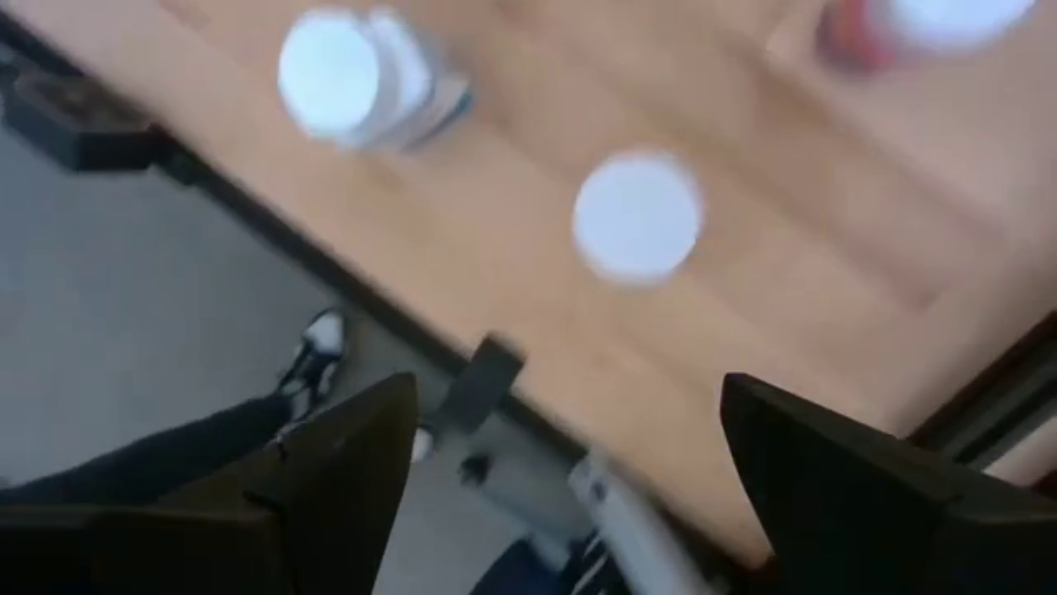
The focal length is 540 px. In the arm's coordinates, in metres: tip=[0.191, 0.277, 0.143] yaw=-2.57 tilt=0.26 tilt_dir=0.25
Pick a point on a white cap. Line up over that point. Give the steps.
White cap: pixel (639, 204)
Where the gripper would land: (629, 254)
Error right in the picture ≈ 0.006 m
Error up in the picture ≈ 0.030 m
Picture right, in the arm's axes = (cos(yaw), sin(yaw)) = (cos(-2.57), sin(-2.57)) = (-0.841, -0.541)
Picture up, in the arm's axes = (-sin(yaw), cos(yaw)) = (0.541, -0.841)
Move = error right · picture right + error up · picture up = 0.006 · (-0.841, -0.541) + 0.030 · (0.541, -0.841) = (0.011, -0.028) m
New position = tip + move = (0.191, 0.277) + (0.011, -0.028) = (0.202, 0.249) m
Distance to move = √(0.011² + (-0.028)²) = 0.030 m
Already lined up (within 0.02 m)? 0.030 ≥ 0.02, so no
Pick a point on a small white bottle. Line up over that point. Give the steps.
Small white bottle: pixel (372, 88)
Where the gripper would land: (629, 254)
Error right in the picture ≈ -0.084 m
Error up in the picture ≈ 0.067 m
Picture right, in the arm's axes = (cos(yaw), sin(yaw)) = (cos(-2.57), sin(-2.57)) = (-0.841, -0.541)
Picture up, in the arm's axes = (-sin(yaw), cos(yaw)) = (0.541, -0.841)
Move = error right · picture right + error up · picture up = -0.084 · (-0.841, -0.541) + 0.067 · (0.541, -0.841) = (0.107, -0.011) m
New position = tip + move = (0.191, 0.277) + (0.107, -0.011) = (0.298, 0.266) m
Distance to move = √(0.107² + (-0.011)²) = 0.108 m
Already lined up (within 0.02 m)? 0.108 ≥ 0.02, so no
